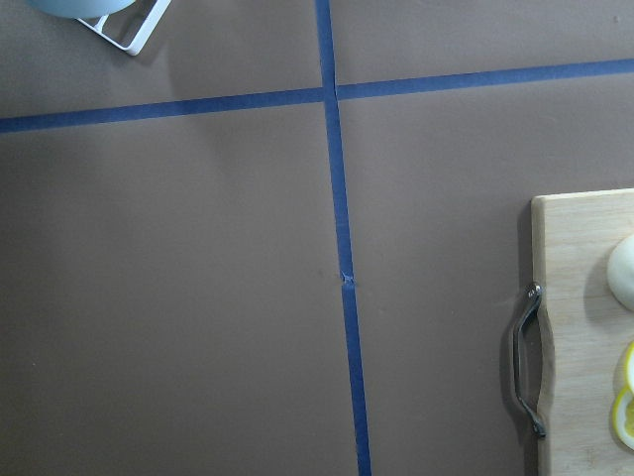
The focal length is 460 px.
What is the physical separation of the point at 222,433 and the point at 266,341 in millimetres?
78

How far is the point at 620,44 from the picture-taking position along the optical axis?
1.060 feet

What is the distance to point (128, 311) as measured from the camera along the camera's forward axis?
33.3 centimetres

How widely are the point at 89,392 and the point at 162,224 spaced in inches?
5.36

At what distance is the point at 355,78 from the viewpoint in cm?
32.1

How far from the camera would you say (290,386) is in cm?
34.2

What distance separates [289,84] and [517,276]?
0.702ft

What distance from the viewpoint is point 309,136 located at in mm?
324

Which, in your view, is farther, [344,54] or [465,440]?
[465,440]

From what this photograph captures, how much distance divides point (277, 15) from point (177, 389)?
0.904ft

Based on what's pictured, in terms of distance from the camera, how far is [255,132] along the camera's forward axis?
1.059 ft

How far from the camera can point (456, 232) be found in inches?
13.13

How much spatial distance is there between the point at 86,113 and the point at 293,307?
199 millimetres

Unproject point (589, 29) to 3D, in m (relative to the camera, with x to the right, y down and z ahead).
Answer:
(0.191, -0.148, 0.321)

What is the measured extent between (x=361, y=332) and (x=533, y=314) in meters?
0.13

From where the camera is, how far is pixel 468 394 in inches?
13.62

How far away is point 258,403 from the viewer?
0.34 meters

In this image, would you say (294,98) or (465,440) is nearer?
(294,98)

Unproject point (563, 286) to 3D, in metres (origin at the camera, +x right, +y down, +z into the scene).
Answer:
(0.173, 0.032, 0.323)

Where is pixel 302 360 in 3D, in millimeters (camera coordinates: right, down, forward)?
(-11, 88, 340)
